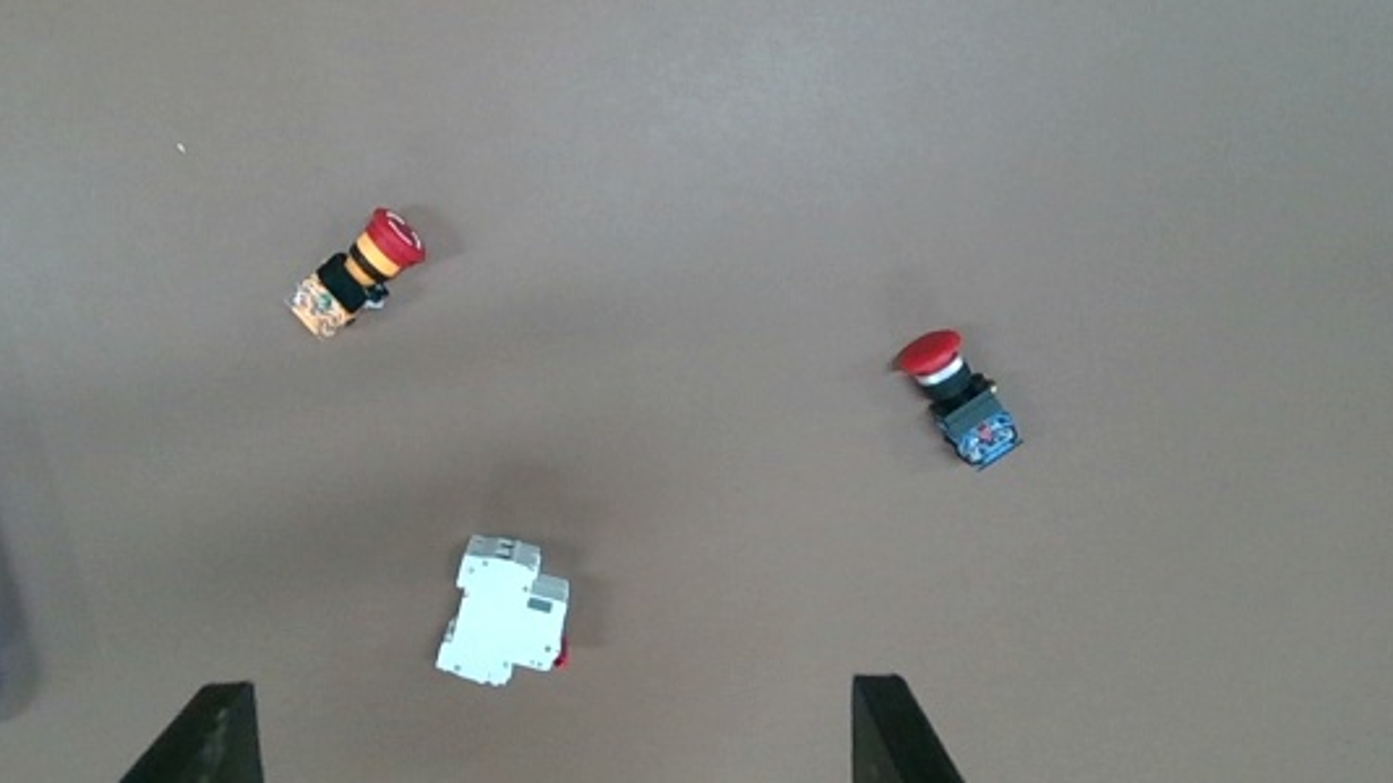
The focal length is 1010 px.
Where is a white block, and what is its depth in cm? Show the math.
Pixel: (504, 614)
Edges: (493, 684), (526, 545)
Size in the image = √((526 - 493)² + (684 - 545)²) = 143 px
Actual size ≈ 8.3 cm
Distance from the camera = focal length × actual size / size in the image = 1010 × 8.3 / 143 = 58.6 cm
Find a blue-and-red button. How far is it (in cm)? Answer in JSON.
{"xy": [956, 395], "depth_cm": 58.0}
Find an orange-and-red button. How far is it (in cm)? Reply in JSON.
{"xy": [350, 277], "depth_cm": 56.6}
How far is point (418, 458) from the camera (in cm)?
61.0
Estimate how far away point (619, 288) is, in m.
0.595
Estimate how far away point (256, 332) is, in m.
0.599
